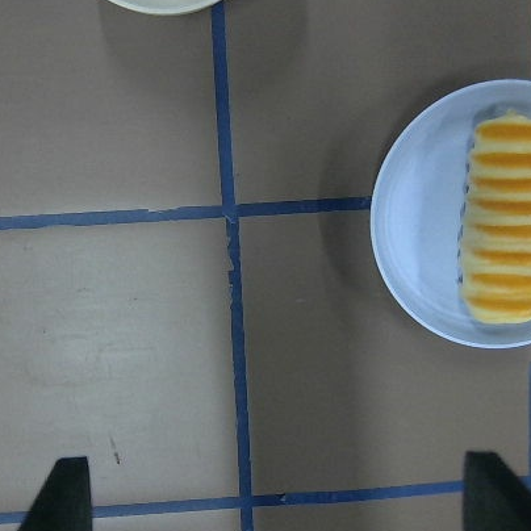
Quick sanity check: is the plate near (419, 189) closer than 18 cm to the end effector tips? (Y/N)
N

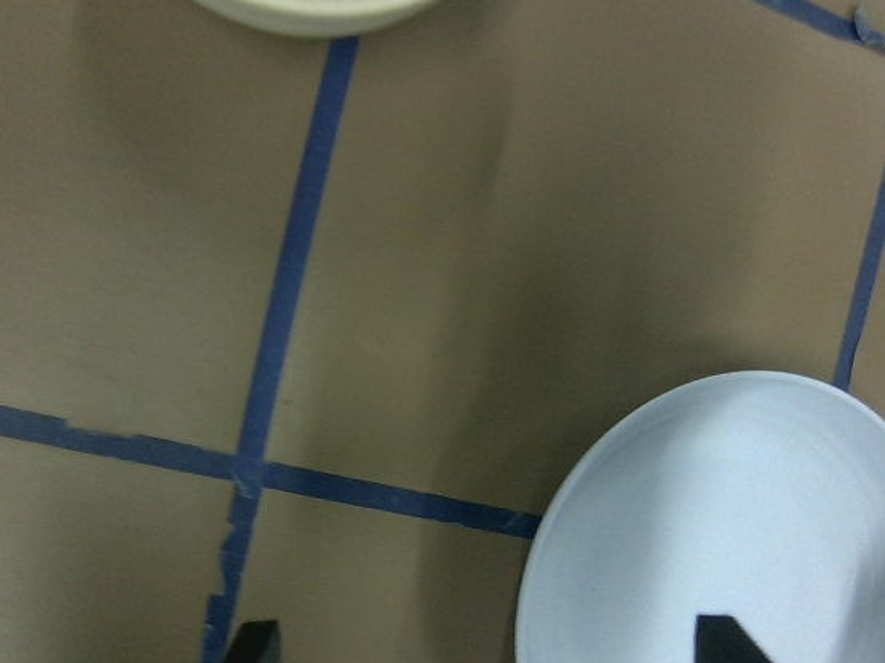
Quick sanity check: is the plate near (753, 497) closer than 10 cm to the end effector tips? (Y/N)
N

